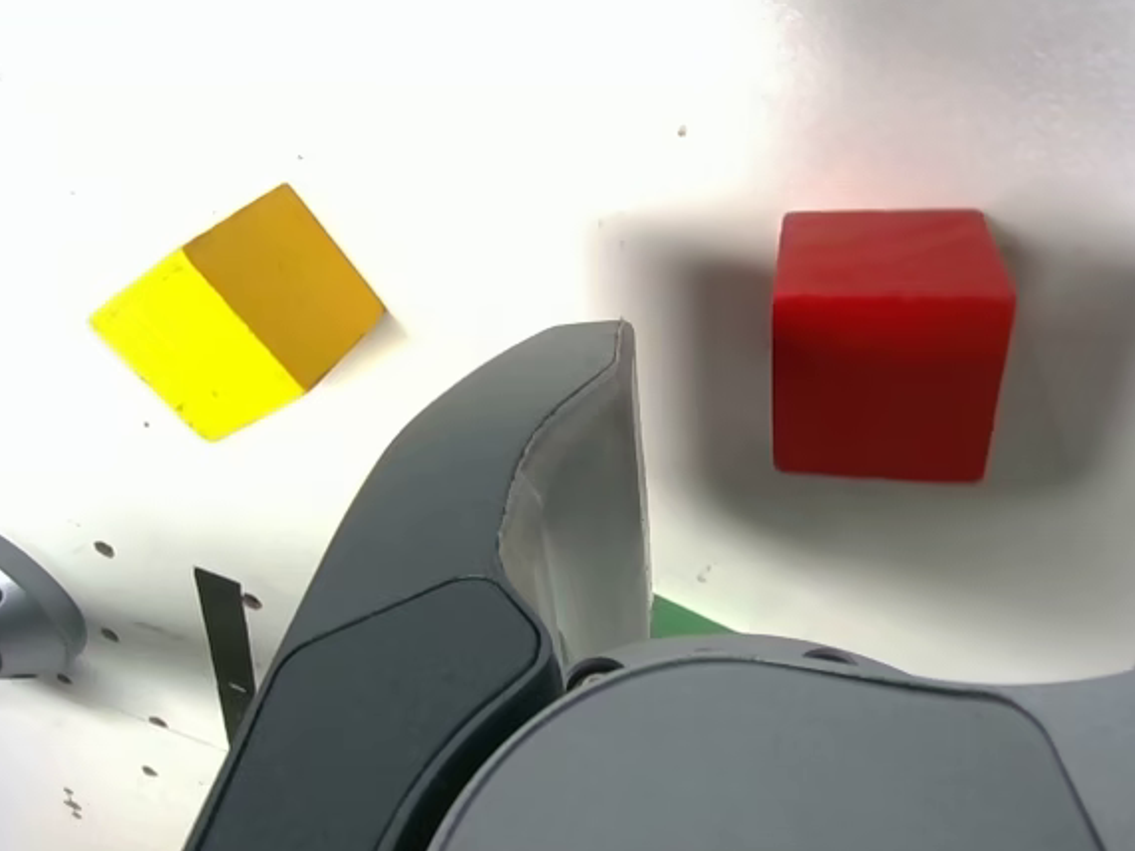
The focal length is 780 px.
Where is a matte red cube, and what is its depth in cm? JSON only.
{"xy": [893, 305], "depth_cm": 13.3}
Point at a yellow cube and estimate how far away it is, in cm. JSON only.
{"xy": [247, 315], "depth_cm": 16.9}
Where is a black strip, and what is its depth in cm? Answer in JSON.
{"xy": [217, 593], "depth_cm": 30.7}
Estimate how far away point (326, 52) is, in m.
0.171
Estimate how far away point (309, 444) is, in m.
0.244
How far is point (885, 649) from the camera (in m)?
0.236
